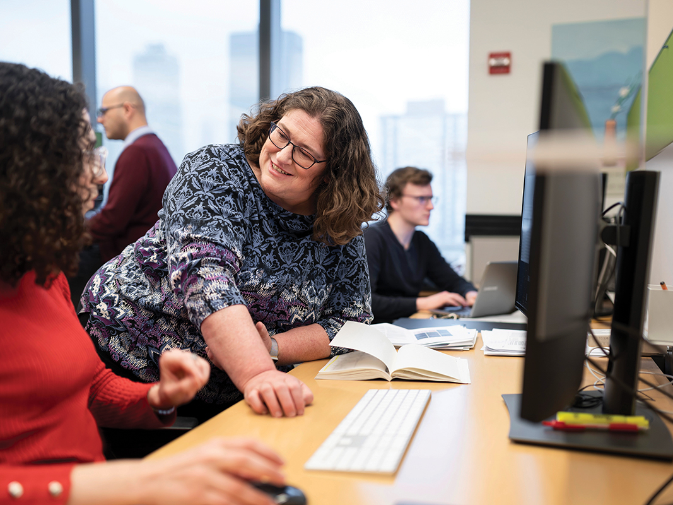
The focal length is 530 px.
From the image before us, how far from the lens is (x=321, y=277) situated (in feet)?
4.26

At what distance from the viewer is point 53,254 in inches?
28.7

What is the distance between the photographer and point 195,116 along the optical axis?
13.1ft

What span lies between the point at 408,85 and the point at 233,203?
2.86 m

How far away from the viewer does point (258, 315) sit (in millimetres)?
1242

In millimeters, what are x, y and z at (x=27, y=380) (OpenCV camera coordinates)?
(-399, 165, 693)

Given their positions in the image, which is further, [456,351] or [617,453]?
[456,351]

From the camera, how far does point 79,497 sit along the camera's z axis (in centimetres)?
54

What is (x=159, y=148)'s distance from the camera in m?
2.86

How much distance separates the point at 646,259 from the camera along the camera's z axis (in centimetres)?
76

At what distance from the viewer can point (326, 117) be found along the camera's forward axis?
4.23ft

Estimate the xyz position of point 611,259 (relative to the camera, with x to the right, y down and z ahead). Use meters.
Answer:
(1.06, 0.03, 2.06)

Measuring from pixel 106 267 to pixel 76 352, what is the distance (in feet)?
1.74

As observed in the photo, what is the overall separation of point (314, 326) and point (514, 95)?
273 cm

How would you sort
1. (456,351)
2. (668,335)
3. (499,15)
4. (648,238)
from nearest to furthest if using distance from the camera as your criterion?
(648,238)
(668,335)
(456,351)
(499,15)

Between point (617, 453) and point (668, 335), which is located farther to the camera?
point (668, 335)

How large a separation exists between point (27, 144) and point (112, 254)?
2346mm

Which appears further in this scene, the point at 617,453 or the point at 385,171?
the point at 385,171

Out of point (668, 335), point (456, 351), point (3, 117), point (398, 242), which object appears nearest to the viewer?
point (3, 117)

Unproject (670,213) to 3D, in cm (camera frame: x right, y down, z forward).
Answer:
(104, -12, 165)

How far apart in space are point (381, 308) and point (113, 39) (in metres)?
3.16

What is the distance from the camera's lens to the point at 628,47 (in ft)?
10.4

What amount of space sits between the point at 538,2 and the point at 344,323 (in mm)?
2946
